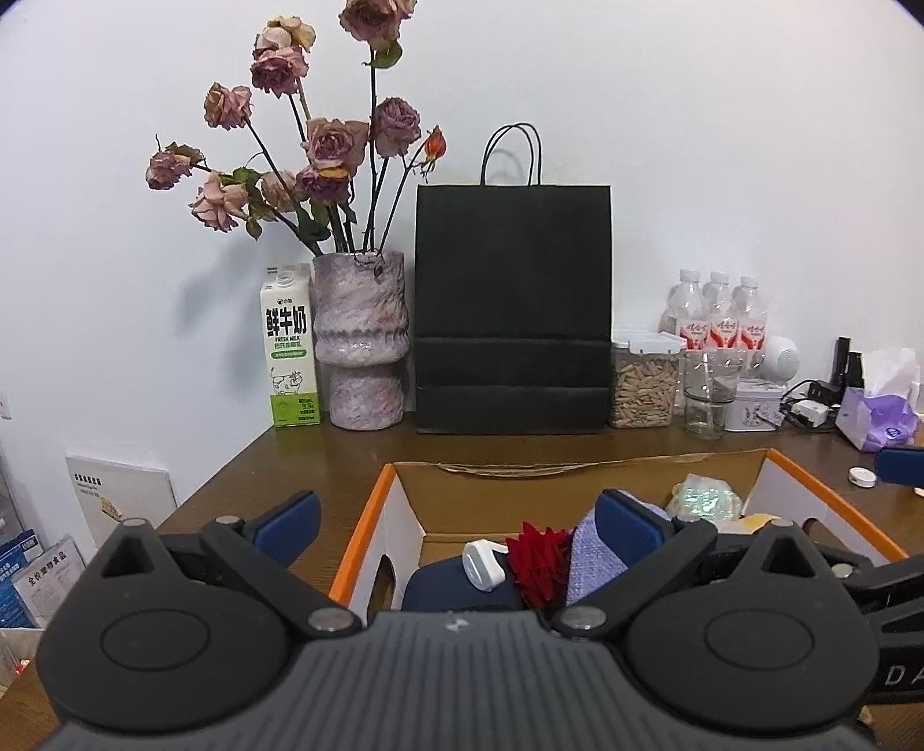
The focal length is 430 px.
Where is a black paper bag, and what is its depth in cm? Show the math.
Position in the image: (514, 267)
Edge pixels: (511, 433), (514, 186)
Apparent size = sqrt((514 - 511)**2 + (433 - 186)**2) = 247 px
True size ~ 31.6 cm
Depth = focal length * true size / apparent size = 430 * 31.6 / 247 = 55.0 cm
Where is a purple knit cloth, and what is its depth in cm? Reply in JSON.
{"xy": [595, 564], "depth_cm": 18.7}
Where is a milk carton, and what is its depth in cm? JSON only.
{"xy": [283, 296], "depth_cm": 55.0}
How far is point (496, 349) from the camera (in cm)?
53.8
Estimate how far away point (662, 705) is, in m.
0.039
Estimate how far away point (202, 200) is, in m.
0.391
